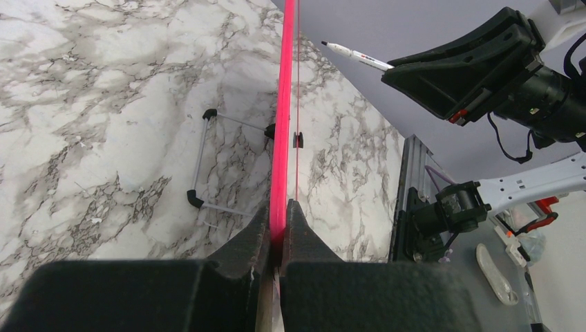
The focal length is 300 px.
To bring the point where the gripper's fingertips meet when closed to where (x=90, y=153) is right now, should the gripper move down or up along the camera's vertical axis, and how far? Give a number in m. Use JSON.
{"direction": "up", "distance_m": 0.036}

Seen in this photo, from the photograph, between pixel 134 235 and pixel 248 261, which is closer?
pixel 248 261

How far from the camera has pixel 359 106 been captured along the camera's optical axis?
0.754m

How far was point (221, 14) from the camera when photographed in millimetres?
574

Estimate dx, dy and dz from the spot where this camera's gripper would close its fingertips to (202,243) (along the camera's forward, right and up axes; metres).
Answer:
(0.200, -0.102, -0.067)

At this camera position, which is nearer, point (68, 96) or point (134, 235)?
point (134, 235)

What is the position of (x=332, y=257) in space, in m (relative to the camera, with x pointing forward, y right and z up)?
(0.079, 0.010, -0.023)

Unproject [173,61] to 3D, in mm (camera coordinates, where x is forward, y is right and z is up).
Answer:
(447, -184, 163)

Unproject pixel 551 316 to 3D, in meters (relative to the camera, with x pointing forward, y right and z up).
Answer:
(0.954, 0.824, -0.473)

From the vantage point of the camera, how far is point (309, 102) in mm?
626

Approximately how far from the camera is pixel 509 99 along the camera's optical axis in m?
0.286

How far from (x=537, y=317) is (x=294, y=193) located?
0.830m

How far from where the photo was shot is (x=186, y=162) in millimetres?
384

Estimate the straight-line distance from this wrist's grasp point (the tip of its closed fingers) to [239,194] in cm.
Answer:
27.3

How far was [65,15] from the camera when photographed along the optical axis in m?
0.373

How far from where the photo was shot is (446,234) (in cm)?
69.9

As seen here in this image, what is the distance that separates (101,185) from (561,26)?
1.483 ft

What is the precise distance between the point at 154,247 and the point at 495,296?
0.790 m

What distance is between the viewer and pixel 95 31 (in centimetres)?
38.9

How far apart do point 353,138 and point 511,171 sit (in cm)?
52.5

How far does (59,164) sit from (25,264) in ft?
0.319

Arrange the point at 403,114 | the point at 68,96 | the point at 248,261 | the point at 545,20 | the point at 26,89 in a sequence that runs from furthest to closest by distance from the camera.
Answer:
the point at 403,114 > the point at 68,96 > the point at 26,89 > the point at 545,20 > the point at 248,261

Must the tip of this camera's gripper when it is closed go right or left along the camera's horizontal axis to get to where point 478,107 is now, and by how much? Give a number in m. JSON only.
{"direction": "right", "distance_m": 0.190}

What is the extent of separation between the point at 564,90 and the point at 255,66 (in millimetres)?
454

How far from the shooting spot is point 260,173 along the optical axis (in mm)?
452

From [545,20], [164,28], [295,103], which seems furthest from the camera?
[295,103]

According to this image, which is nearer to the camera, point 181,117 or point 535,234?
point 181,117
